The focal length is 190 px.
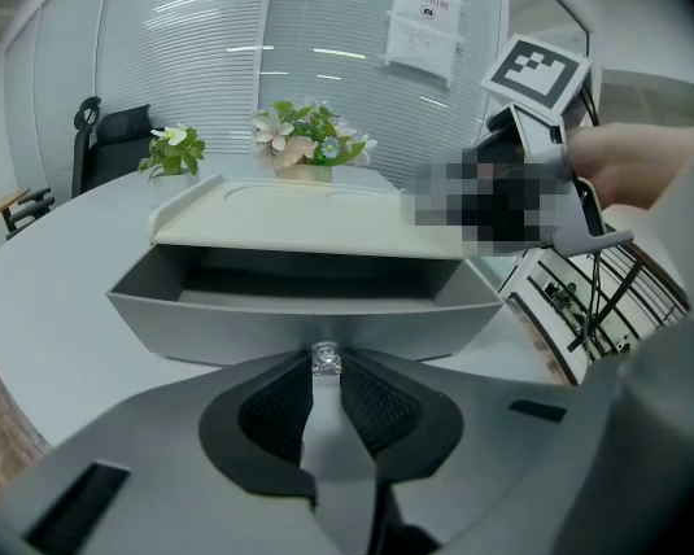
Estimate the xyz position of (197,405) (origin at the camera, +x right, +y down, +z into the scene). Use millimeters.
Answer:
(-47, 44, 48)

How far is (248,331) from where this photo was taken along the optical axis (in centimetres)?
10.4

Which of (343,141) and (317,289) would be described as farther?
(343,141)

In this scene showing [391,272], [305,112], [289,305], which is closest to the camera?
[289,305]

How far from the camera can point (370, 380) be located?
87 millimetres

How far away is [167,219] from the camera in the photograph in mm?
103

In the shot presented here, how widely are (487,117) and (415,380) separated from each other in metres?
1.28

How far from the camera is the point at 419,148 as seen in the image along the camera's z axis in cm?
81.3

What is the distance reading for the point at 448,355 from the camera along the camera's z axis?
0.15 metres

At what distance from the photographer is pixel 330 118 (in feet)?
0.90

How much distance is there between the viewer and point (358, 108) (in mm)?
674

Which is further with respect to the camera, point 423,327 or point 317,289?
point 317,289

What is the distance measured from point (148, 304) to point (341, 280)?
0.512 feet

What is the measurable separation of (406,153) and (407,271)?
34.71 inches

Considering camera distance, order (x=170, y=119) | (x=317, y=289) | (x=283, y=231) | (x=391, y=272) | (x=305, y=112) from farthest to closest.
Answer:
(x=170, y=119) → (x=305, y=112) → (x=391, y=272) → (x=317, y=289) → (x=283, y=231)

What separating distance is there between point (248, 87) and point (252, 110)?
109 millimetres

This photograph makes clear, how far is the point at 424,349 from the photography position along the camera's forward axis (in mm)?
142

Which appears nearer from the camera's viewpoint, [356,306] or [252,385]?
[252,385]

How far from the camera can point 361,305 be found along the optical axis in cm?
16.8

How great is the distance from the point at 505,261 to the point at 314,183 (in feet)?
6.78

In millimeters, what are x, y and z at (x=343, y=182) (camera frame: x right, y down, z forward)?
(-8, -285, 543)

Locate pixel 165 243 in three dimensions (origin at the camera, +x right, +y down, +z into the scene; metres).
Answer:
(-0.120, -0.020, 0.097)

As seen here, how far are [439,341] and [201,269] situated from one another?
217 millimetres
